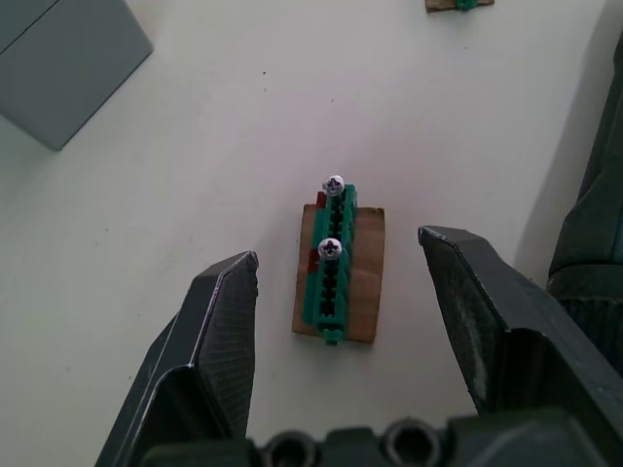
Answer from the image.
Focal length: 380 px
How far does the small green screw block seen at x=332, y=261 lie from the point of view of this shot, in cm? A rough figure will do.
11
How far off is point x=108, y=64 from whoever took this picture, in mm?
162
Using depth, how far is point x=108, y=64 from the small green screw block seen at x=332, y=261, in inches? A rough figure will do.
5
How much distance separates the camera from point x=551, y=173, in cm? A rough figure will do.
13
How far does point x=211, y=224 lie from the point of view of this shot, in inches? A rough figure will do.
5
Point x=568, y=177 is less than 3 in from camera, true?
No.
